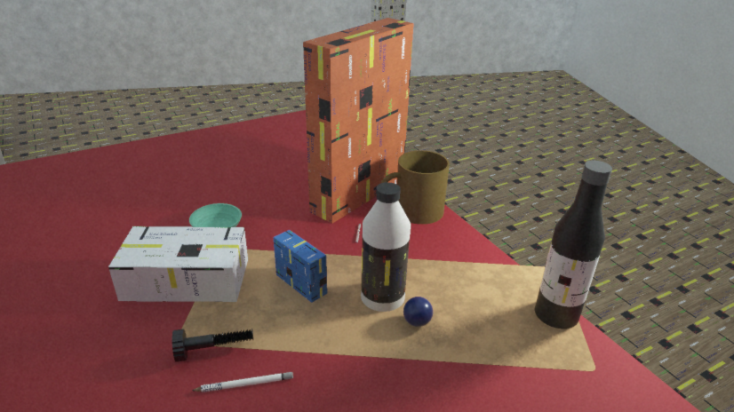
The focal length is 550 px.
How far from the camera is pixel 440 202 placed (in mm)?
935

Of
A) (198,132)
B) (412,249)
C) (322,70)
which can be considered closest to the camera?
(322,70)

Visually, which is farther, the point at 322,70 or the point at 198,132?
the point at 198,132

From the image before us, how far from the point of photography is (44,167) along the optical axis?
1082 millimetres

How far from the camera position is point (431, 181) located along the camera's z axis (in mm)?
900

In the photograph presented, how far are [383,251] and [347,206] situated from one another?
10.43 inches

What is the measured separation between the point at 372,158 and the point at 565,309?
412 mm

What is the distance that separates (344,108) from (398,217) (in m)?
0.240

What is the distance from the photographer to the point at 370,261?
2.361ft

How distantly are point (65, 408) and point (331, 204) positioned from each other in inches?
18.62

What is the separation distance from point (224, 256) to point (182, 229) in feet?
0.318

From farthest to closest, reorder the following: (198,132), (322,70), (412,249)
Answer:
(198,132)
(412,249)
(322,70)

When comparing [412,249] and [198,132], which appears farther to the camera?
[198,132]

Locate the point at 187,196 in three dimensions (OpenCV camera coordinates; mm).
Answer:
(-328, -17, 1002)

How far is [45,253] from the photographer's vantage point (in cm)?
85.0

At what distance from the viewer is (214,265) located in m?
0.737

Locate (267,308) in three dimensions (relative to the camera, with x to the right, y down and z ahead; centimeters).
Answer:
(-13.8, 14.2, 75.7)

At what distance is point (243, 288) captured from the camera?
0.792 meters

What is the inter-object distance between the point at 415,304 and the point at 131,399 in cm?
35.6

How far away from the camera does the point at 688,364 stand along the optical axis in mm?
1875

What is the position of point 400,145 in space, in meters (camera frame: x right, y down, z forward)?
(0.062, -0.113, 1.019)

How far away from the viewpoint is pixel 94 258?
0.842m
